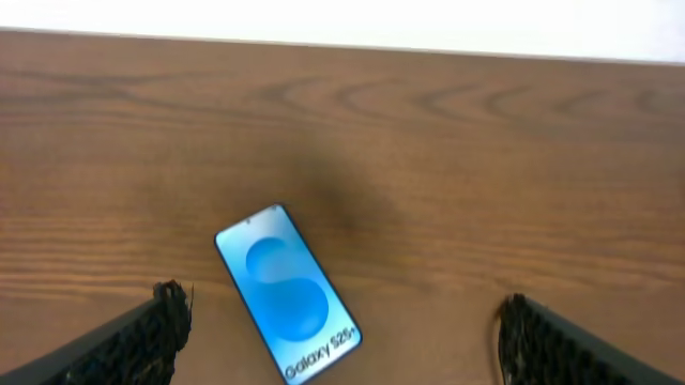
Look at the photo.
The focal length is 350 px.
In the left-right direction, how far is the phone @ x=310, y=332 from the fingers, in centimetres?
left: 2.9 cm

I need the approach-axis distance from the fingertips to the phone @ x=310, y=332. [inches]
5.8 in

